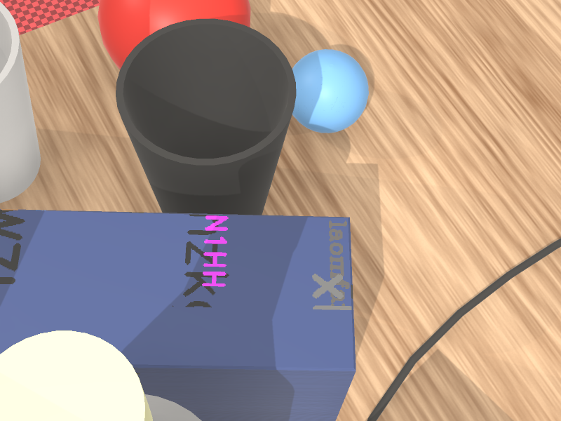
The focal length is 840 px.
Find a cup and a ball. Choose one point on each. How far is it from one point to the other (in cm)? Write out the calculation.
Cup: at (207, 114), depth ≈ 39.9 cm
Ball: at (329, 90), depth ≈ 41.0 cm
Offset in the image plane ≈ 6.0 cm
Depth offset = 41.0 - 39.9 = 1.1 cm
Distance = √(offset in the image plane² + depth offset²) = √(6.0² + 1.1²) = 6.1 cm
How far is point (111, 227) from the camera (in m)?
0.31
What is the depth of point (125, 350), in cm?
28.8
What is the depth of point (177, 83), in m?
0.38
